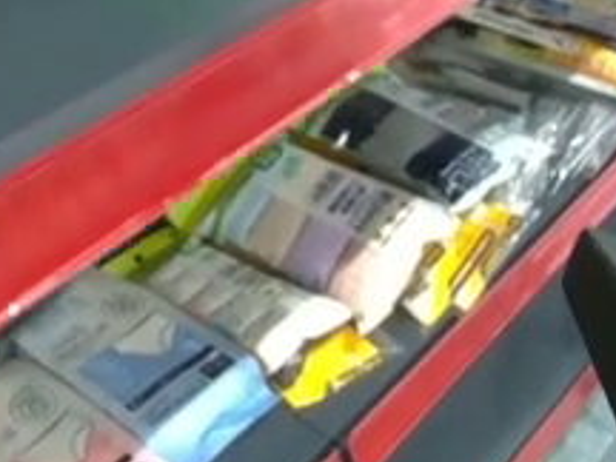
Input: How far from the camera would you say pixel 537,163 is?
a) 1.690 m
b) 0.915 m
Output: b
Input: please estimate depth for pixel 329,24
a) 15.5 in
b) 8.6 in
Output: a
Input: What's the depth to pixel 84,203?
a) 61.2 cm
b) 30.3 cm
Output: b
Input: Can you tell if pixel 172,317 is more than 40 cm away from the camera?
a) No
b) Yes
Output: b
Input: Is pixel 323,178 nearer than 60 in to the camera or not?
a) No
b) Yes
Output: b
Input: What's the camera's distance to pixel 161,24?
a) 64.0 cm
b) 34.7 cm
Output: b
